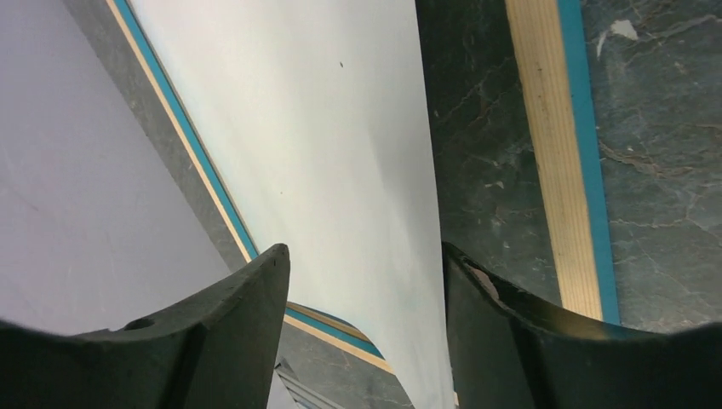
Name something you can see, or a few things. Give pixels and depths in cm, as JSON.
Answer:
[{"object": "wood-and-blue frame rail", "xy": [553, 169], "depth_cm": 14.4}]

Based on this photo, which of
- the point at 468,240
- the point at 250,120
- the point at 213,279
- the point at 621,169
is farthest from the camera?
the point at 213,279

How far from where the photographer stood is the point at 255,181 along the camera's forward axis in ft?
1.03

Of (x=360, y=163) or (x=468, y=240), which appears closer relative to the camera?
(x=468, y=240)

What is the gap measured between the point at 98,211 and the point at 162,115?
0.21m

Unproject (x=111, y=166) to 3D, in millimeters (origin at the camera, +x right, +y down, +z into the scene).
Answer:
(-364, -56, 521)

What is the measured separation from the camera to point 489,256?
18.9cm

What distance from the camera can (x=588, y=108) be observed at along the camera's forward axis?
12.5 centimetres

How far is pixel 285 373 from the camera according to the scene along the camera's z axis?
24.38 inches

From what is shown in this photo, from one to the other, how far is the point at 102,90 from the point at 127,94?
0.360 ft

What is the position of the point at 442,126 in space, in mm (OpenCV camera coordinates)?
(34, -36, 168)

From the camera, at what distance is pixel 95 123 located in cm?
51.2

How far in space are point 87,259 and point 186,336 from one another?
554mm

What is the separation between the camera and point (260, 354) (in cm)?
10.8

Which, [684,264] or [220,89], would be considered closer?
[684,264]

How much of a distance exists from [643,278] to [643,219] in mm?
27

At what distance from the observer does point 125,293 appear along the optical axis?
0.52 m

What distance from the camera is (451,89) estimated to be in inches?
6.13
